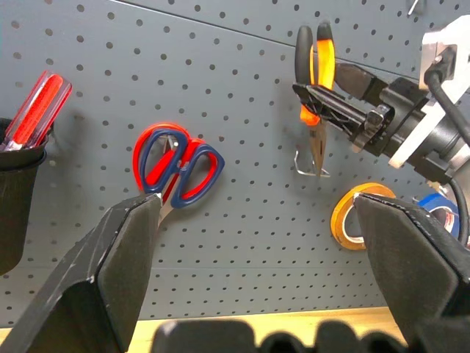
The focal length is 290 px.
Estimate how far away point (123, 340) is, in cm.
7.2
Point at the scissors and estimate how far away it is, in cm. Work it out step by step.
Position in the image: (167, 179)
Opposite edges: (150, 126), (196, 200)
Size in the image = √((196 - 150)² + (200 - 126)²) = 87 px
Actual size ≈ 9.6 cm
Distance from the camera = focal length × actual size / size in the image = 290 × 9.6 / 87 = 32.0 cm
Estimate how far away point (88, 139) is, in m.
0.294
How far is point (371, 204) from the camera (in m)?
0.098
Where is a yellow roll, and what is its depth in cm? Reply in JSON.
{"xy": [351, 243], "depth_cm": 43.4}
